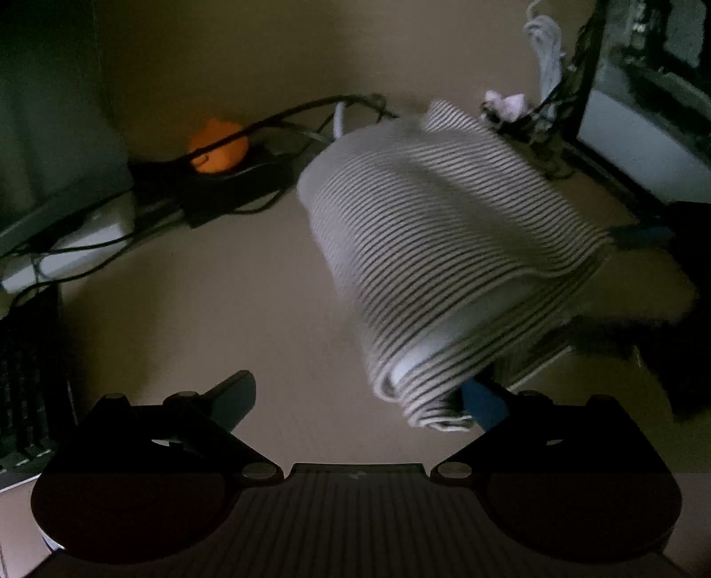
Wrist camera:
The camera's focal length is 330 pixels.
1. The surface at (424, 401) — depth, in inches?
Its depth is about 5 in.
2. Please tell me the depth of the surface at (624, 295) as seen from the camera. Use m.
It's about 0.22 m away.
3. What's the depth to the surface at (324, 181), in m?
I'd say 0.19 m.
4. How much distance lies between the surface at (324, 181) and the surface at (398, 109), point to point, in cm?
About 21 cm, straight-line.
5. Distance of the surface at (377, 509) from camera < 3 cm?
no
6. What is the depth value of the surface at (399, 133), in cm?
About 20 cm.
